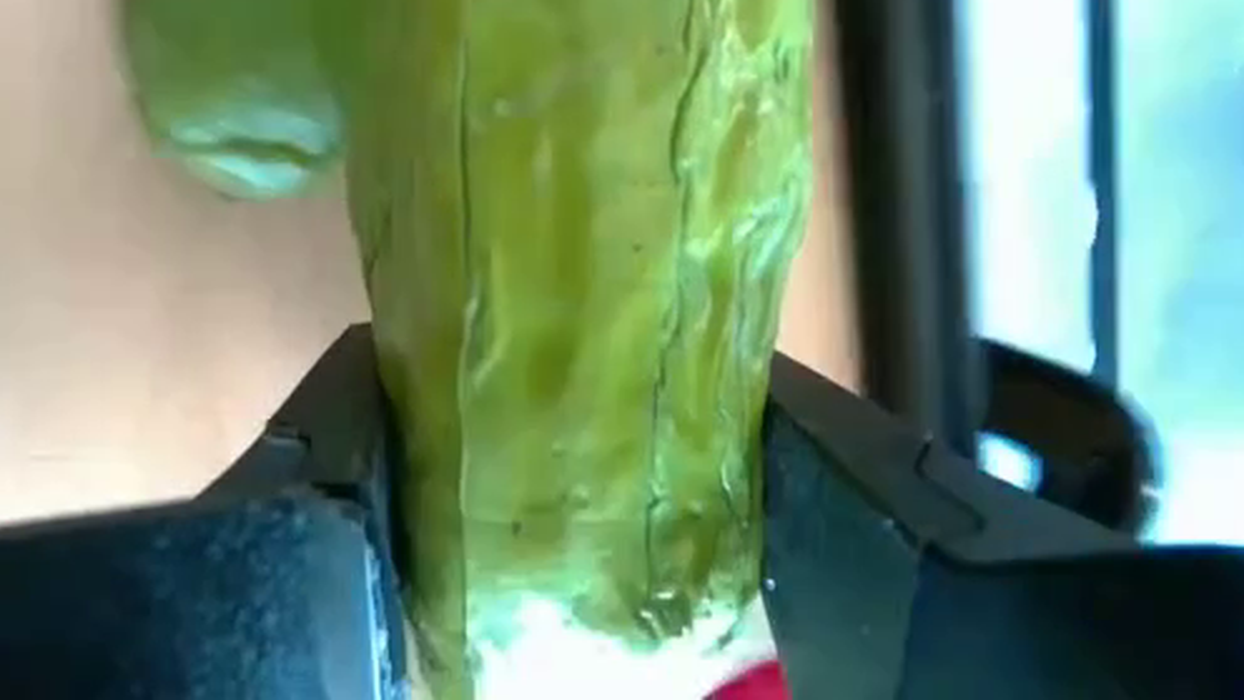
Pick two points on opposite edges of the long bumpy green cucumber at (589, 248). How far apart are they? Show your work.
Real span: about 4.2 cm
Edges: (362, 248), (796, 248)
Span in pixels = 796 - 362 = 434 px
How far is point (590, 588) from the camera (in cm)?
7.7
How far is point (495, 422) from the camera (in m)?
0.073
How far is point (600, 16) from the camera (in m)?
0.066
